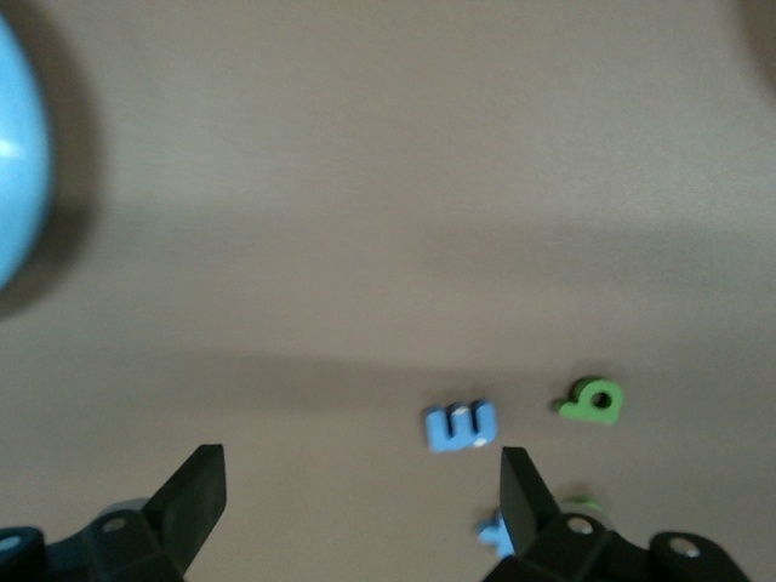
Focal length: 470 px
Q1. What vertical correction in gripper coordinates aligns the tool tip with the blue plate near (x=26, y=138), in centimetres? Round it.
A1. 13 cm up

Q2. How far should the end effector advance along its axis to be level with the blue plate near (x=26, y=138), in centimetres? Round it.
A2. around 6 cm

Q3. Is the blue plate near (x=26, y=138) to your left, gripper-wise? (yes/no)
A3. yes

